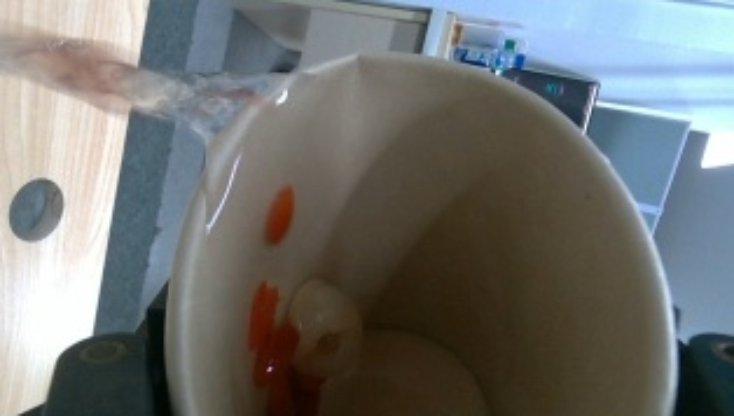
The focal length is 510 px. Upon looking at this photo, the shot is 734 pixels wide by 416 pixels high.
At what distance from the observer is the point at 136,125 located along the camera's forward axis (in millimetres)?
1339

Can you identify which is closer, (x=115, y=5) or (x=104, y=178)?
(x=115, y=5)

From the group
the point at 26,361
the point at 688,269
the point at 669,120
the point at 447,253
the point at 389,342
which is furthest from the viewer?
the point at 688,269

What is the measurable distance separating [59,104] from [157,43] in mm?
1090

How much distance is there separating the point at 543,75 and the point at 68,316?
1.628 metres

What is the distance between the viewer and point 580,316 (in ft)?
0.290

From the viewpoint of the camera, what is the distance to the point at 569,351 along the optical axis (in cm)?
9.1

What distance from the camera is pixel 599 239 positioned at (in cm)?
8.4

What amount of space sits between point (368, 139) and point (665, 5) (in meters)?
1.450

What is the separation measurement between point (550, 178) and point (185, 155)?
1.628m

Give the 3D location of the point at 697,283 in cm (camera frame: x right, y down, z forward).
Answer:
(141.6, 32.8, 221.9)

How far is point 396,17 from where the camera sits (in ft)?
4.715

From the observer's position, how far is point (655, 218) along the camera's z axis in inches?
77.72

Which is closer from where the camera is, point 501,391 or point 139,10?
point 501,391

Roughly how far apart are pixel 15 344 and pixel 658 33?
144.1cm

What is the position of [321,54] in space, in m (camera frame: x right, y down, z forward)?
(-0.135, -0.448, 1.499)

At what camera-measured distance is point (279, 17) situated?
1.673 m

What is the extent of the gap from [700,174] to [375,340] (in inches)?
95.29

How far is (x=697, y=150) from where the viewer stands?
6.984 ft

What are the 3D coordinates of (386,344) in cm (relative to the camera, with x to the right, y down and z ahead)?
(0.6, 4.2, 15.5)

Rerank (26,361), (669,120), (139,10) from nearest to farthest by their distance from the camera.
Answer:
(26,361) < (139,10) < (669,120)

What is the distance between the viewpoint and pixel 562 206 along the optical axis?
0.091 meters

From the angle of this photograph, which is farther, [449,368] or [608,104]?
[608,104]
